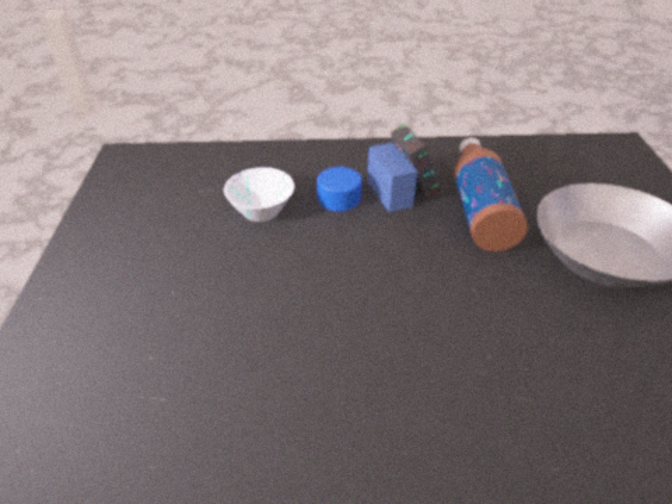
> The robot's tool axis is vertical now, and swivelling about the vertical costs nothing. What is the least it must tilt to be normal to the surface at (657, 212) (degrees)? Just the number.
57
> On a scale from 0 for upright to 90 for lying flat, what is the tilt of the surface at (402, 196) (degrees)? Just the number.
0
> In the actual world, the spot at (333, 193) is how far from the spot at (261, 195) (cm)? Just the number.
11.5
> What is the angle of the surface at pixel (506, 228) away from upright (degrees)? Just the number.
0
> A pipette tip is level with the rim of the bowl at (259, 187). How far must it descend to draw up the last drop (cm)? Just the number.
3.6
